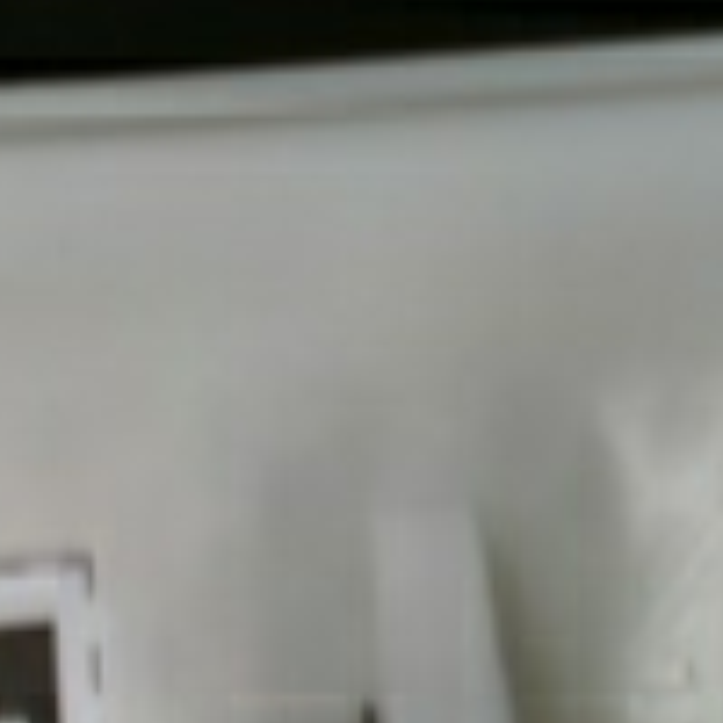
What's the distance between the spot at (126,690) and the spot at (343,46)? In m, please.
Best guess: 0.055 m.
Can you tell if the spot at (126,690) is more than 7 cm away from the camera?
Yes
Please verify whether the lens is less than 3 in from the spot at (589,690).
No
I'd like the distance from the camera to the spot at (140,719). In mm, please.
Approximately 116 mm.
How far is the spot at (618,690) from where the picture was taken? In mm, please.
It's about 118 mm away.
